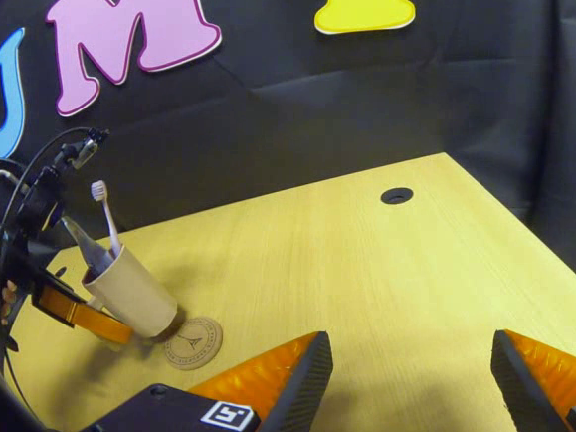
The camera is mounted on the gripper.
[request] So how far away from us is the surface at [545, 117] in this picture?
[a] 434 millimeters [b] 203 millimeters
[reply] [a]
[request] Tell me which of the surface at [533, 90] and the surface at [285, 412] is more distant from the lens.
[a] the surface at [285, 412] [b] the surface at [533, 90]
[reply] [b]
[request] How far away from the viewer does the surface at [418, 393] sit?
[a] 682 millimeters [b] 375 millimeters [c] 206 millimeters
[reply] [c]
